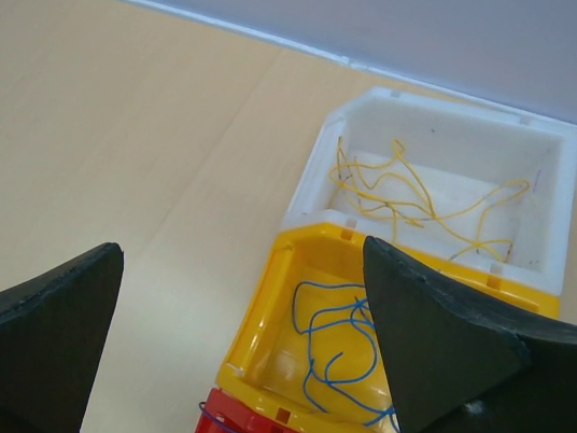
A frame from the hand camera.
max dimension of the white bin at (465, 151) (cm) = 18.3
